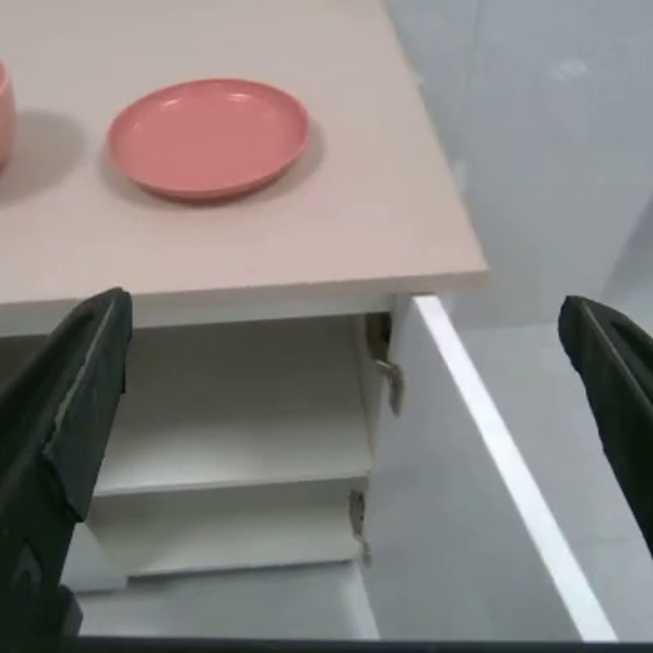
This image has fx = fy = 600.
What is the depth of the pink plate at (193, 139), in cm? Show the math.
True size ≈ 16.7 cm
Opposite edges: (107, 139), (307, 139)
Size in pixels = 307 - 107 = 200 px
Depth = focal length * true size / size in pixels = 600 * 16.7 / 200 = 50.1 cm
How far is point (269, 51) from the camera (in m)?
0.66
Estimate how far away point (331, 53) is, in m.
0.67
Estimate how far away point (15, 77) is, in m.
0.62
